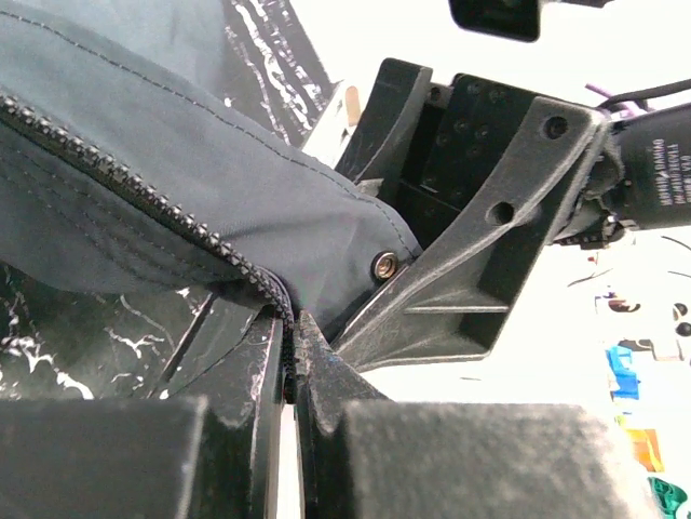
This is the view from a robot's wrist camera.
Find the black zipper teeth and give the pixel. -> [114, 174]
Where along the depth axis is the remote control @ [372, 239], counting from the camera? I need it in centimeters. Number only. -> no remote control in this image
